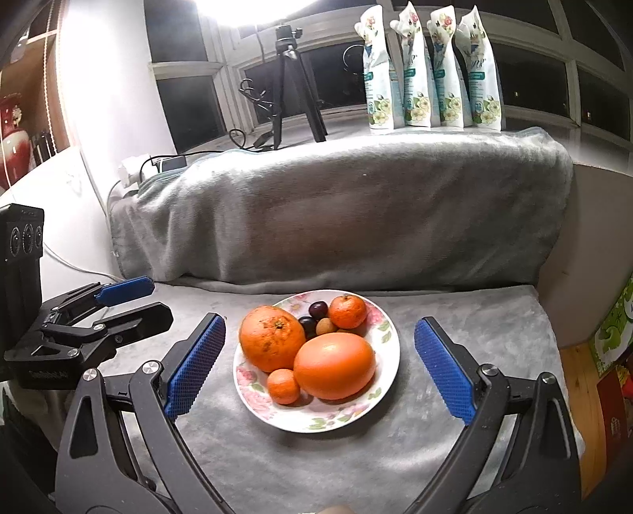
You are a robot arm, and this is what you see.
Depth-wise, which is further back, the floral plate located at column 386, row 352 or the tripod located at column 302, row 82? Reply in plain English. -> I'd go with the tripod.
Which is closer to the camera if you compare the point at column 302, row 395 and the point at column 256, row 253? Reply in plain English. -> Closer: the point at column 302, row 395
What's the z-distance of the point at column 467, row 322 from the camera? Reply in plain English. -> It's about 9.5 inches away.
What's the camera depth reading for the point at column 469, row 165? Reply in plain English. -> 8.0 inches, roughly.
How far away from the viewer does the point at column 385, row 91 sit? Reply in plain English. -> Approximately 12.5 inches.
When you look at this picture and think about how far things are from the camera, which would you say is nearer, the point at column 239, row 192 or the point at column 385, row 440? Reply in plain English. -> It's the point at column 385, row 440.
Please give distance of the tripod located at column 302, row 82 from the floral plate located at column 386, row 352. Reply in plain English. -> 14.0 inches or so.
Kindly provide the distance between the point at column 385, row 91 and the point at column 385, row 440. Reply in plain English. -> The distance is about 17.8 inches.
